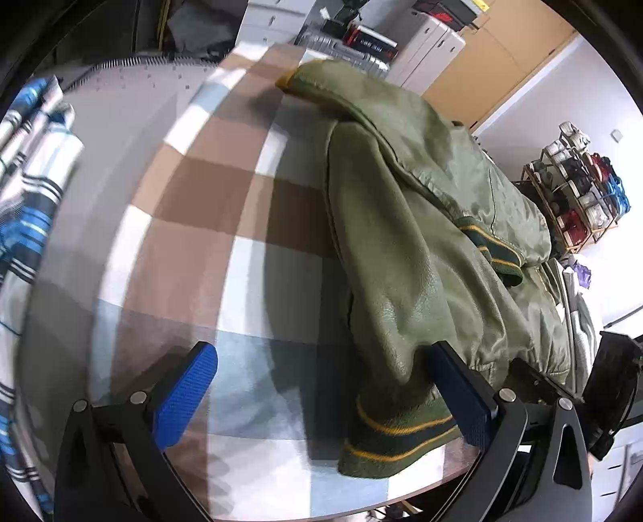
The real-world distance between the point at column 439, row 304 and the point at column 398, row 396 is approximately 4 centimeters.
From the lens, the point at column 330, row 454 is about 11 centimeters away.
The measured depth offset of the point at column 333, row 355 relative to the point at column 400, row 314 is 4 centimeters.
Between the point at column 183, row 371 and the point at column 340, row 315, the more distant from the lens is the point at column 340, row 315.
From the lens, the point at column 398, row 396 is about 9 centimeters away.
